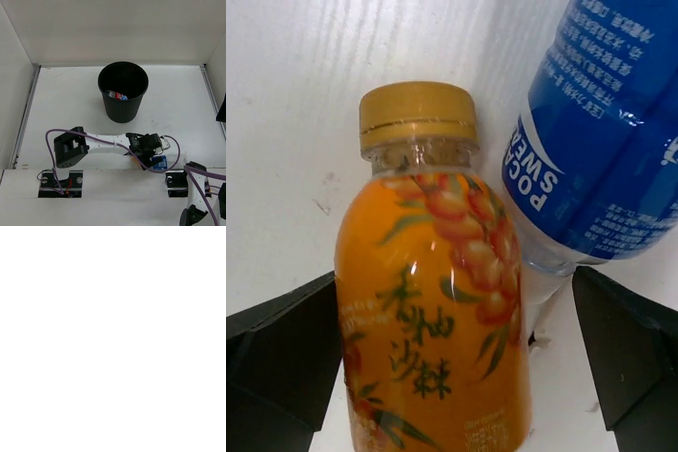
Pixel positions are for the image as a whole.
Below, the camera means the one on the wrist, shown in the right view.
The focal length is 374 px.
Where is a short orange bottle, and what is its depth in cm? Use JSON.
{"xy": [431, 316], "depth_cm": 9.9}
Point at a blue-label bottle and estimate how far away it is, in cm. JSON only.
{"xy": [636, 125], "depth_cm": 9.2}
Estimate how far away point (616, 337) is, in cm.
10.3
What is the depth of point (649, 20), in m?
0.084
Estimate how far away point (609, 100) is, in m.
0.094
